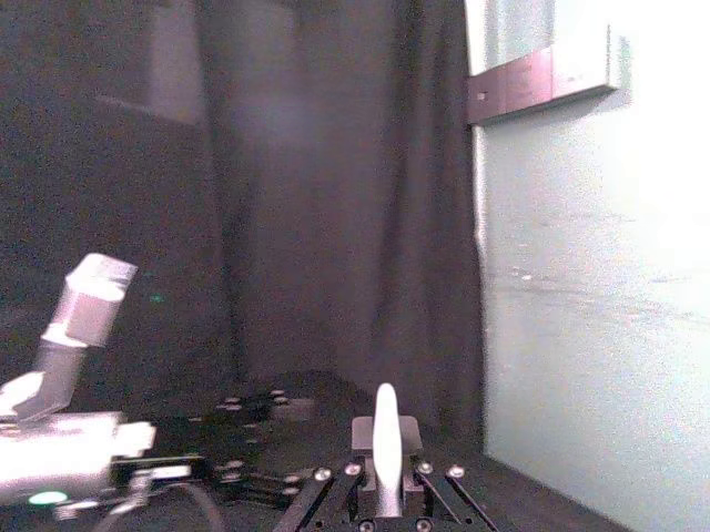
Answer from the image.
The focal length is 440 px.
Give me the depth of the surface-mounted strip. Tell me briefly.
Roughly 698 millimetres from the viewpoint.

Where in the image do you see a dark curtain, and how far from the camera (in millimeters)?
<311, 201>, 800 millimetres

